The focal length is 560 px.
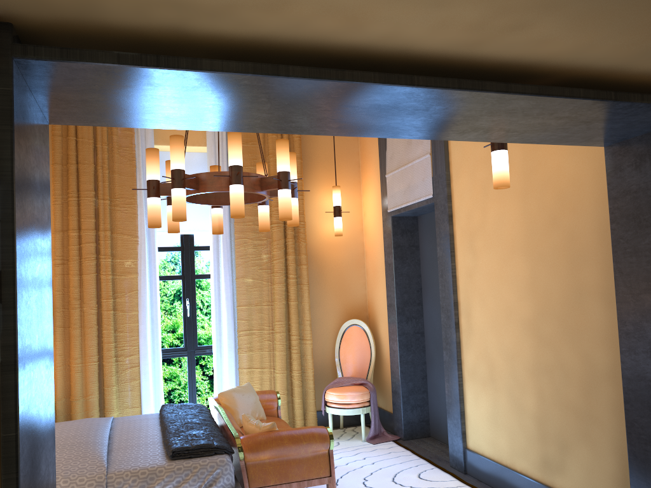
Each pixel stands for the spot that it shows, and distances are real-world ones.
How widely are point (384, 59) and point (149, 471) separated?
2577 mm

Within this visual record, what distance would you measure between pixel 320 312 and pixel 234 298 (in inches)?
37.1

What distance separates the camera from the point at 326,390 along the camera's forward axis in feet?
18.2

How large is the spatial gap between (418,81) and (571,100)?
61 centimetres

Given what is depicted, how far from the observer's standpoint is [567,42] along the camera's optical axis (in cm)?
171

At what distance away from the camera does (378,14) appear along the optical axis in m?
1.47

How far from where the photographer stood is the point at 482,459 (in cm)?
416

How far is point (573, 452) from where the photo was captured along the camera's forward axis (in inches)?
130

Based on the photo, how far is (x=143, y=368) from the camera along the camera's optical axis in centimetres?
531

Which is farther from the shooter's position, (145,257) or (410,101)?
(145,257)

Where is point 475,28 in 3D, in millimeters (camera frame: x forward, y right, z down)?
(1586, 423, -639)

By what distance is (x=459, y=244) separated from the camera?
14.5 feet

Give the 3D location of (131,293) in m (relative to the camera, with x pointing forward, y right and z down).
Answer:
(5.34, -1.83, 0.36)

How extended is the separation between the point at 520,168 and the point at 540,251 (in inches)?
22.3

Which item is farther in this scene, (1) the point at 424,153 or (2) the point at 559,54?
(1) the point at 424,153

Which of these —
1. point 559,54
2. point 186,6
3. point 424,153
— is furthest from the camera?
point 424,153

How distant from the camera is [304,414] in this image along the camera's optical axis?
18.9 ft

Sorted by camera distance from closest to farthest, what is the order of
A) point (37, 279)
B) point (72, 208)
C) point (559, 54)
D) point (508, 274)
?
point (37, 279), point (559, 54), point (508, 274), point (72, 208)

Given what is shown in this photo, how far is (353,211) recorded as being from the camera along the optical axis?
626 centimetres

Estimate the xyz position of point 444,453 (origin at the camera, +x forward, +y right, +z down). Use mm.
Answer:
(4931, 1043, 1729)

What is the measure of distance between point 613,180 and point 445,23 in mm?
1567

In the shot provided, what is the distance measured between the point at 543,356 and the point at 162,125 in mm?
2682

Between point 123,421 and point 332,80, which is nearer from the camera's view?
point 332,80
